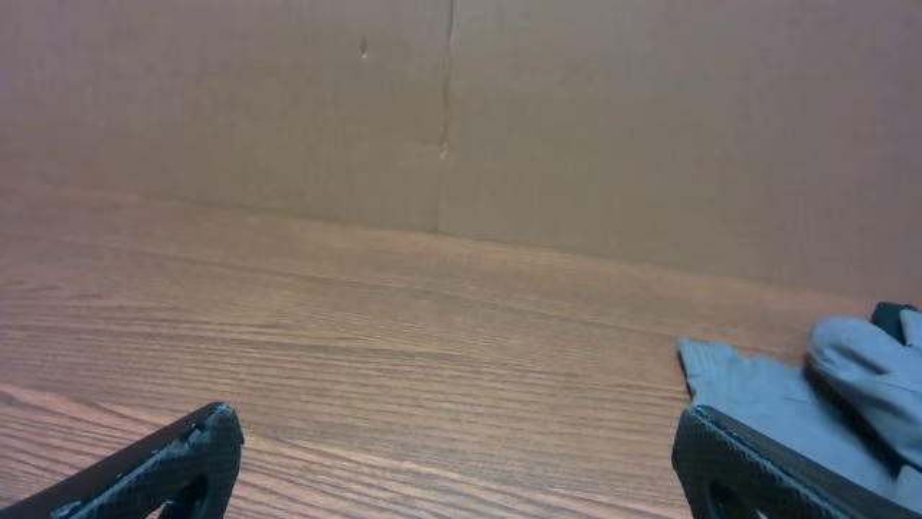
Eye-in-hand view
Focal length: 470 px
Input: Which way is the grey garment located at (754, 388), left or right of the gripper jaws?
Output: right
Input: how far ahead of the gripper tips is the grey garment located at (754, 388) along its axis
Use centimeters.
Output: 24.0
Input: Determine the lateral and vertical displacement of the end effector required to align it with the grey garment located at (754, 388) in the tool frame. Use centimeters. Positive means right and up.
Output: (25.0, -19.2)
